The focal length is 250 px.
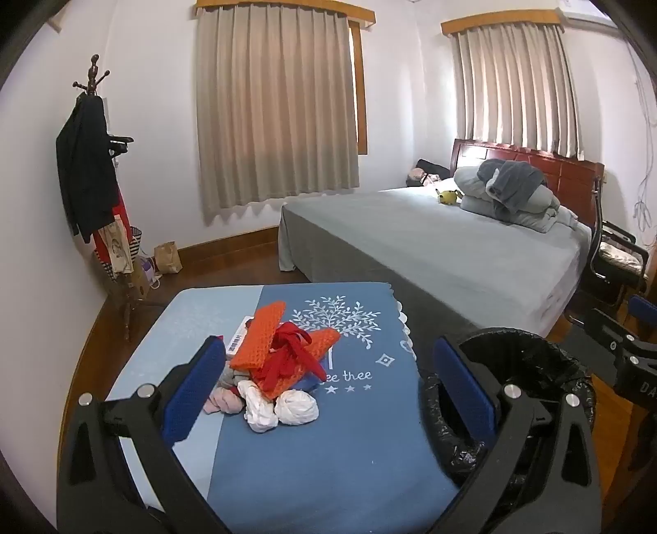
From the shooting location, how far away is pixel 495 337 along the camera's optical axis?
41.2cm

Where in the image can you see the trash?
(272,369)

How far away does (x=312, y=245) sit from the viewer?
1499mm

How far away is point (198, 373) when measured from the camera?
0.08 m

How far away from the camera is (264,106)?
183.5 cm

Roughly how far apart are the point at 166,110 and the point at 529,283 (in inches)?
102.78

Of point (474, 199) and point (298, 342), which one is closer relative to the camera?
point (298, 342)

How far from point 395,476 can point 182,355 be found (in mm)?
441

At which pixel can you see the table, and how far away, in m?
(328, 452), 0.270 m

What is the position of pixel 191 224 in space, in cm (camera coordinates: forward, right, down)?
(200.3, -126.1, -41.4)

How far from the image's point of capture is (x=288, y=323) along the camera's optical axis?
1.297ft

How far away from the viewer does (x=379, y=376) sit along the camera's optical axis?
38.8cm

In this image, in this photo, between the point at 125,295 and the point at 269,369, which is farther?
the point at 125,295

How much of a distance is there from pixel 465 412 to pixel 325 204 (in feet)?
5.54

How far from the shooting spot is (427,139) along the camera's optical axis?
9.306 feet

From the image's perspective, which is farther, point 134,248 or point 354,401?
point 134,248

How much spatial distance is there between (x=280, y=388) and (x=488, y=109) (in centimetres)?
296.3

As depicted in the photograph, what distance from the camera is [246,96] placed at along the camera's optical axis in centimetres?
172.0

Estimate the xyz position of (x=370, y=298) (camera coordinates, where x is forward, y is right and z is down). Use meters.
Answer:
(0.598, 0.094, 0.067)
